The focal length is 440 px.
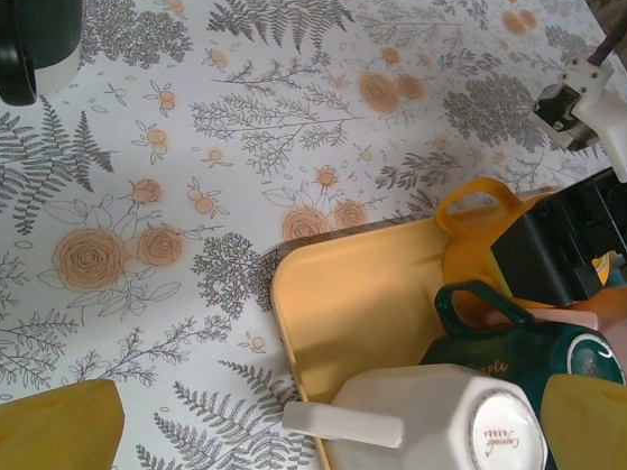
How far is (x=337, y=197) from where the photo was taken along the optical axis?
0.35 meters

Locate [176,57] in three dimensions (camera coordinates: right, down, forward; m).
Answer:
(-0.108, -0.139, 0.345)

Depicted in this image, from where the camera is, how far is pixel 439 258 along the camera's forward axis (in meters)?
0.37

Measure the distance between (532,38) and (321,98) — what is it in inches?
14.33

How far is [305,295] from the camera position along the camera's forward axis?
308 mm

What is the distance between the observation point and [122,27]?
336mm

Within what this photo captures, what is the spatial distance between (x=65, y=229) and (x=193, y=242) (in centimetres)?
7.6

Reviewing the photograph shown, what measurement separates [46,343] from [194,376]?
0.273 feet

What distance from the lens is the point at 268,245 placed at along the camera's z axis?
31.6 cm

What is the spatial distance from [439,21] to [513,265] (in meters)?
0.35

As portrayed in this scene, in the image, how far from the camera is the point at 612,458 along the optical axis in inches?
2.77

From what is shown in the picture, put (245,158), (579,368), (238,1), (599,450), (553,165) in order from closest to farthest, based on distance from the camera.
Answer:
(599,450) → (579,368) → (245,158) → (238,1) → (553,165)

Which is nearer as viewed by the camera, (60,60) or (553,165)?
(60,60)

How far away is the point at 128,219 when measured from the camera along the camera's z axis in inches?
11.23

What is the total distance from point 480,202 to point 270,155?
209mm

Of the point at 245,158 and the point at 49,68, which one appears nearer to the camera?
the point at 49,68

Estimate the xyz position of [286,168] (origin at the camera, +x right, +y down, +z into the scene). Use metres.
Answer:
(-0.021, -0.052, 0.346)

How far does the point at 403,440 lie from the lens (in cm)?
20.8

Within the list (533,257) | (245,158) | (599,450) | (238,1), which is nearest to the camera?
(599,450)

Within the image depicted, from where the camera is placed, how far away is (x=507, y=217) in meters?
0.31

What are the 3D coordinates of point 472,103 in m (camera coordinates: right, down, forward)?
(0.172, -0.142, 0.468)

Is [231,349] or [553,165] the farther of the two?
[553,165]

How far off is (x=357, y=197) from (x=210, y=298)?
0.483ft
